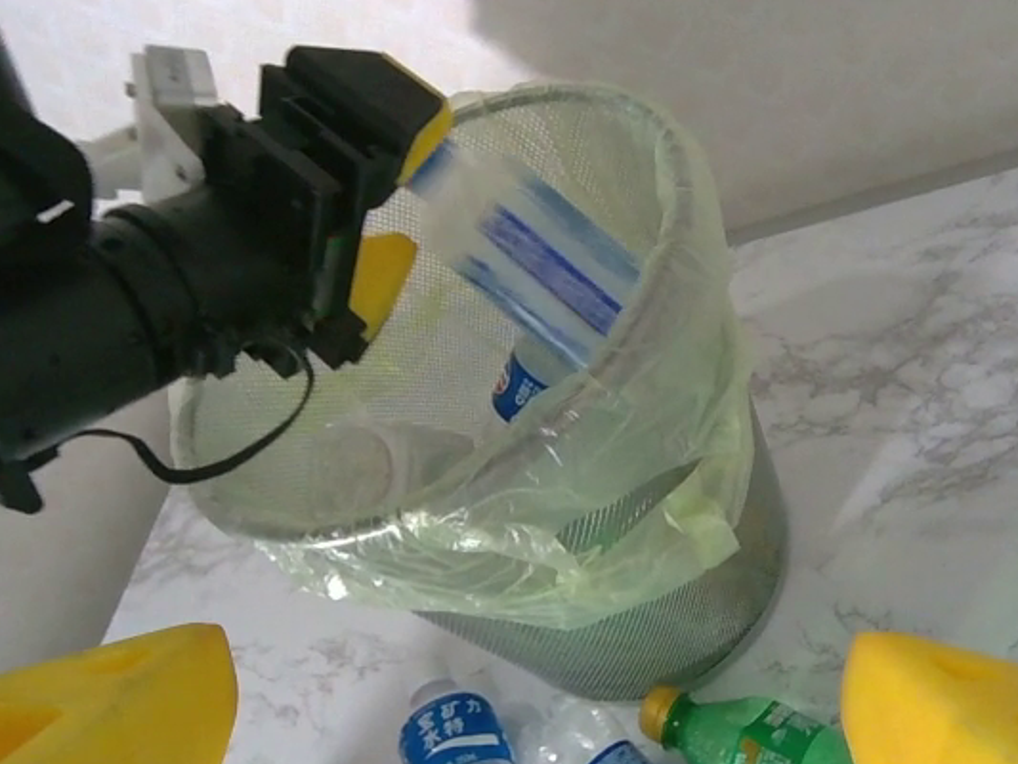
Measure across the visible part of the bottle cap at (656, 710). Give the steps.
True size ≈ 2.9 cm
Edges: (646, 734), (668, 685)
Apparent size = √((668 - 646)² + (734 - 685)²) = 54 px
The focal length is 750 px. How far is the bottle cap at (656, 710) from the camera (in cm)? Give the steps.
Depth = focal length · true size / apparent size = 750 · 2.9 / 54 = 40.3 cm
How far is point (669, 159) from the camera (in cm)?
29.8
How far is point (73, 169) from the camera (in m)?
0.201
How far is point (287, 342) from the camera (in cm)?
28.4
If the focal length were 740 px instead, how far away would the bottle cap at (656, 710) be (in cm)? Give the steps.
Depth = focal length · true size / apparent size = 740 · 2.9 / 54 = 39.7 cm
